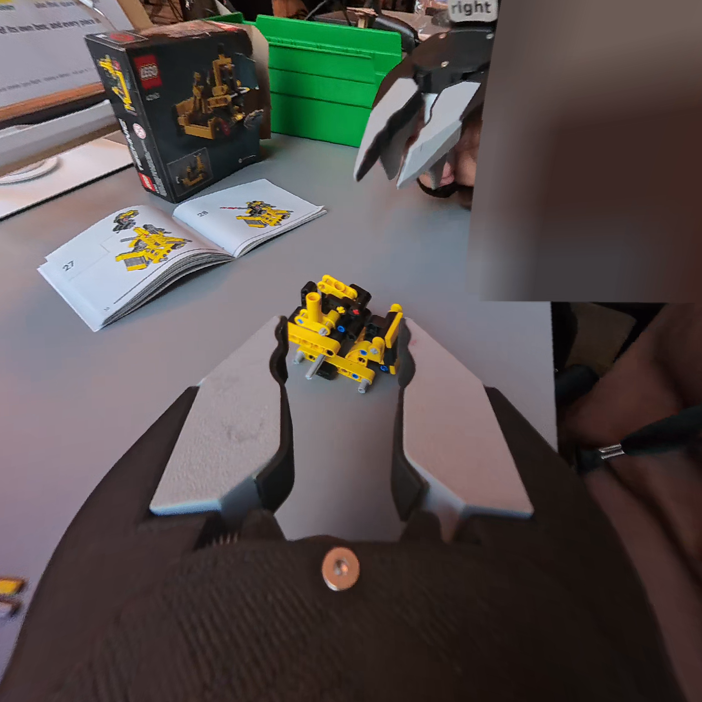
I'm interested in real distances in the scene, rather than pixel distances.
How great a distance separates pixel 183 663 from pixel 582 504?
2.84 inches

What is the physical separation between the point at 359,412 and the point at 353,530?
64 millimetres

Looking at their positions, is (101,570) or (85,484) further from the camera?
(85,484)

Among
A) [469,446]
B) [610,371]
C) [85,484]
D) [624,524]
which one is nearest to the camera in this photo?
[469,446]

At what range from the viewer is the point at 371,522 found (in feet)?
0.520

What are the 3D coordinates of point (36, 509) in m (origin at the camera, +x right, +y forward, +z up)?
(-0.151, 0.149, -0.076)

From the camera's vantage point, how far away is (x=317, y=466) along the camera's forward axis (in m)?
0.173

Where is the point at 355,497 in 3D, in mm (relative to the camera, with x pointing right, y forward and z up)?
(2, 165, -77)

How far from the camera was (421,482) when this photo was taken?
6.8cm

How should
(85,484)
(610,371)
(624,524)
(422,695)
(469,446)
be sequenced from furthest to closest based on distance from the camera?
(610,371) > (624,524) > (85,484) > (469,446) > (422,695)

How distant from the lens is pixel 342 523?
0.157m

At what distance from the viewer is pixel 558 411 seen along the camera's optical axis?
0.273 metres

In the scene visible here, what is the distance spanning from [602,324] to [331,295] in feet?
5.056

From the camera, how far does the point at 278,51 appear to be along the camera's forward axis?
0.387 meters

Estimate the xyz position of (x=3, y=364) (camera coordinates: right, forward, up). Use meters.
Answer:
(-0.219, 0.195, -0.009)

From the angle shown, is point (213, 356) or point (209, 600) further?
point (213, 356)

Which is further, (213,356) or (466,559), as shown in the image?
(213,356)

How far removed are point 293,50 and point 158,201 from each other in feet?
0.839

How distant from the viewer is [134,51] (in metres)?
0.236

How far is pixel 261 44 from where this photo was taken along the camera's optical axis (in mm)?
340

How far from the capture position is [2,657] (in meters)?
0.118

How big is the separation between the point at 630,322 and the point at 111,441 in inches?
64.11

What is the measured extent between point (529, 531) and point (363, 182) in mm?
413
